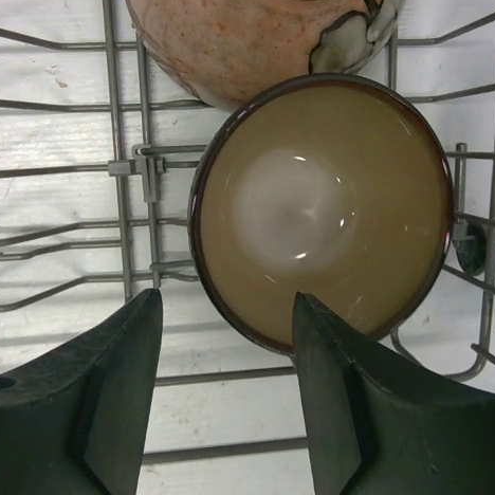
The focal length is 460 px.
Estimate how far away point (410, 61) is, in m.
0.241
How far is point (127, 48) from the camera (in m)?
0.223
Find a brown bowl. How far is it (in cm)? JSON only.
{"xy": [321, 215], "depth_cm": 20.9}
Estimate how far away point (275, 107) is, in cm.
17.7
